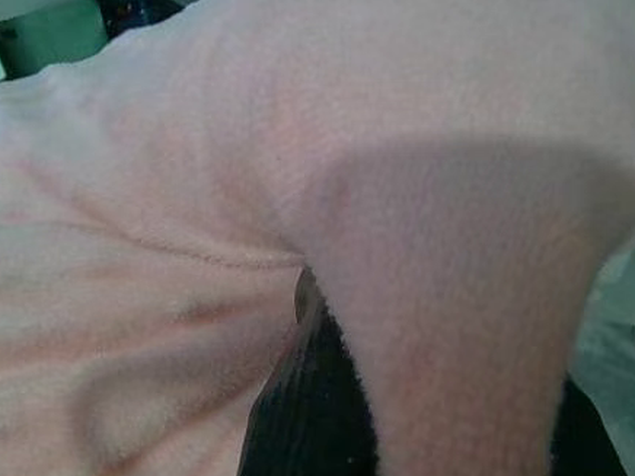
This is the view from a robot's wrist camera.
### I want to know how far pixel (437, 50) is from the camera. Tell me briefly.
Roughly 7.1 centimetres.

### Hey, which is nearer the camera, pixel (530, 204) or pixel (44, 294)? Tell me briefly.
Pixel (530, 204).

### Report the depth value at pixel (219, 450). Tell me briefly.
About 9.8 centimetres.

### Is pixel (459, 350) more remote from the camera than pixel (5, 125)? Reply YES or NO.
NO

